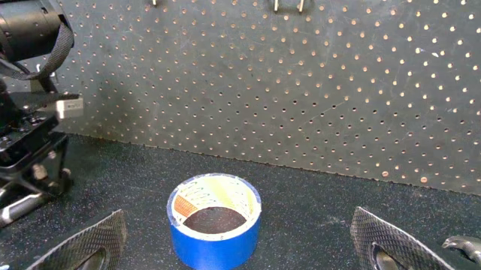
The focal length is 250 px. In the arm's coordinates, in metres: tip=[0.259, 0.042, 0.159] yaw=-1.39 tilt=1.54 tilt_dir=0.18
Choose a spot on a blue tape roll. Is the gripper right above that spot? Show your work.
Blue tape roll: pixel (216, 220)
Spot straight below the gripper: below the picture
Offset right in the picture ~ -0.022 m
Offset up in the picture ~ 0.126 m
Picture right, in the arm's axes = (cos(yaw), sin(yaw)) = (cos(-1.39), sin(-1.39)) = (0.180, -0.984)
Picture up, in the arm's axes = (-sin(yaw), cos(yaw)) = (0.984, 0.180)
Move = offset right * picture right + offset up * picture up = -0.022 * (0.180, -0.984) + 0.126 * (0.984, 0.180) = (0.120, 0.044) m
Goal = tip + move = (0.259, 0.042) + (0.120, 0.044) = (0.379, 0.086) m
Length of the move = sqrt(0.120**2 + 0.044**2) = 0.128 m
Lined up (within 0.02 m)? 0.128 >= 0.02, so no
